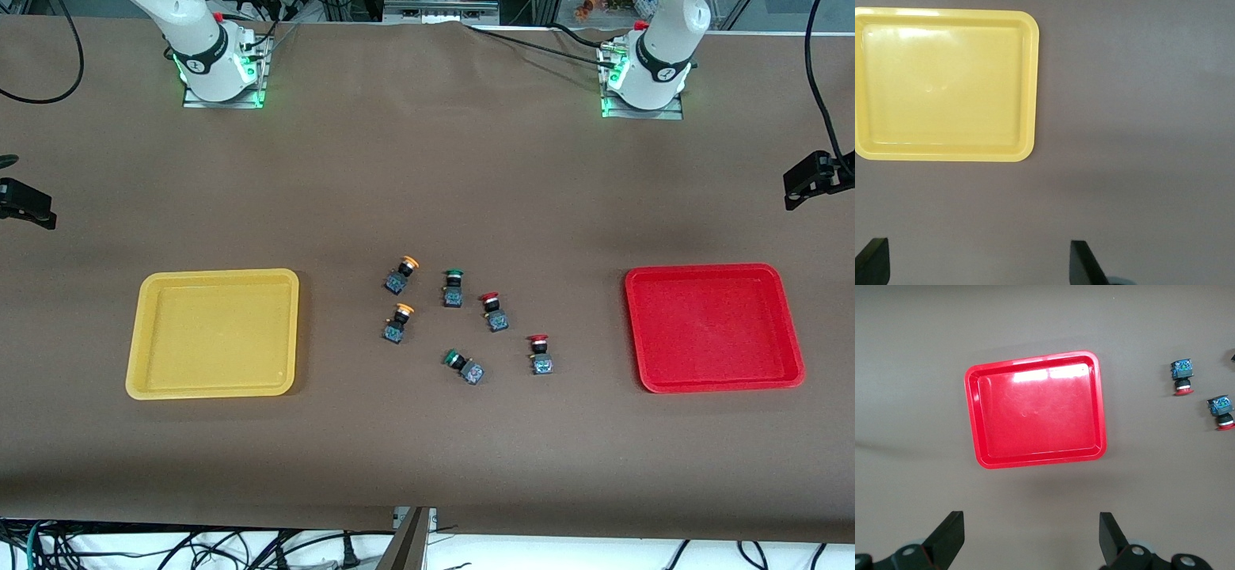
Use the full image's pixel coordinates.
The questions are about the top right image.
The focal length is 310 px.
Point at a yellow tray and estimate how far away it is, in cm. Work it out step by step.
Position in the image: (942, 85)
Opposite edges: (937, 160), (940, 8)
Size in pixels = √((940 - 937)² + (160 - 8)²) = 152 px
Physical size ≈ 26.8 cm
Depth = focal length × physical size / size in pixels = 310 × 26.8 / 152 = 54.7 cm
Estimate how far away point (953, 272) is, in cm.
65.1
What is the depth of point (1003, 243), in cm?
63.9
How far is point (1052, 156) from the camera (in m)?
0.602
